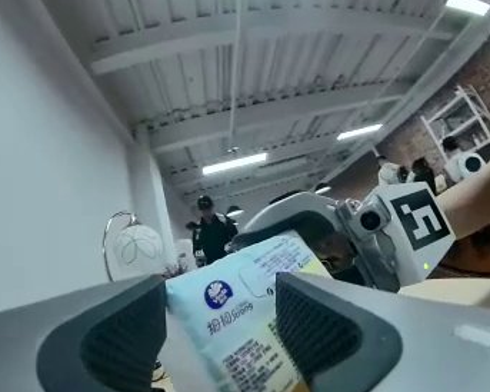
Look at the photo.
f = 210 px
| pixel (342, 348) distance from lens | 6 cm |
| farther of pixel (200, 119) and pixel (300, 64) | pixel (200, 119) |
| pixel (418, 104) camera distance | 327 cm |
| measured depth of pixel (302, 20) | 163 cm |
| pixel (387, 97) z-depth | 314 cm |
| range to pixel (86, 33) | 127 cm |
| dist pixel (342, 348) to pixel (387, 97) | 425 cm |
